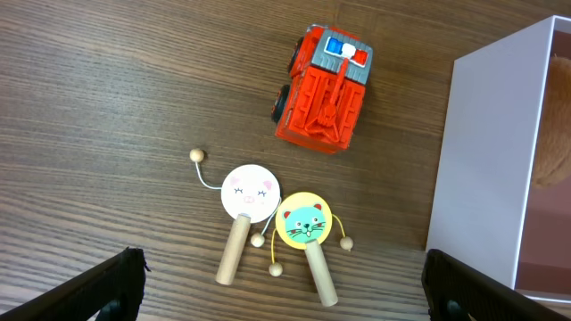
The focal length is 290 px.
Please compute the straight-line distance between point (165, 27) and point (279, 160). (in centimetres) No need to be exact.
~15 centimetres

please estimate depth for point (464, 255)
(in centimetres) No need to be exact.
~23 centimetres

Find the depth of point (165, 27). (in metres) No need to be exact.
~0.25 metres

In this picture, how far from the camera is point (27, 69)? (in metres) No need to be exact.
~0.23 metres

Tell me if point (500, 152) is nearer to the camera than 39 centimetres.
yes

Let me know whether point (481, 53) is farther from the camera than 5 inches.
yes

